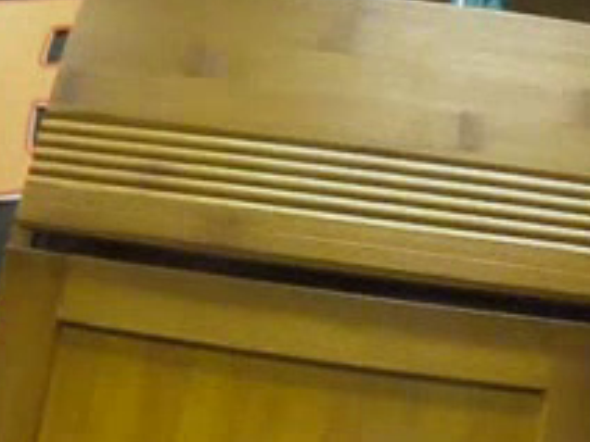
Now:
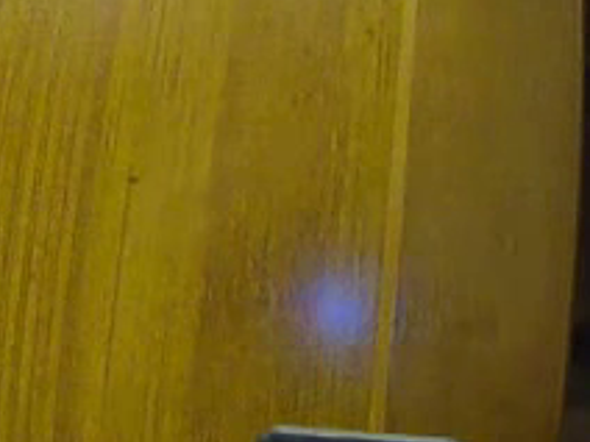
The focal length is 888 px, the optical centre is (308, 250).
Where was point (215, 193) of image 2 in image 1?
out of view
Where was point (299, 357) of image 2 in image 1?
out of view
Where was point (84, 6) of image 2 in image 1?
out of view
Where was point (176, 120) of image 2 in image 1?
out of view
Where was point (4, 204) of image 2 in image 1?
out of view
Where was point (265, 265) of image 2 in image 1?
out of view
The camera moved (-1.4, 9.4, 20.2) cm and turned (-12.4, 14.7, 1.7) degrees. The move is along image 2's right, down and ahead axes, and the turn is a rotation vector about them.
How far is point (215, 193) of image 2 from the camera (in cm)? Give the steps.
Same point in image 1: out of view, so can't triangulate
Depth by eye ≈ 16.3 cm
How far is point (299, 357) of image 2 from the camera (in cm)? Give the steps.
Same point in image 1: out of view, so can't triangulate
Depth by eye ≈ 16.2 cm
